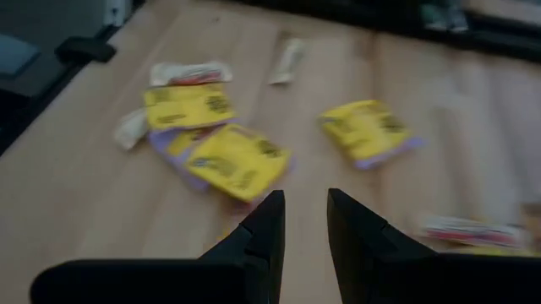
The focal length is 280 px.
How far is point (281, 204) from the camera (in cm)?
9.0
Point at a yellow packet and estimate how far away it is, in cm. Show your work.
Position in the image: (188, 106)
Endpoints: (147, 109), (229, 104)
Apparent span = √((229 - 147)² + (109 - 104)²) = 82 px
True span ≈ 7.7 cm
Distance from the camera = focal length × true span / apparent span = 280 × 7.7 / 82 = 26.3 cm
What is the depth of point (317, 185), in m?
0.248
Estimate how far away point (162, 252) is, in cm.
20.4
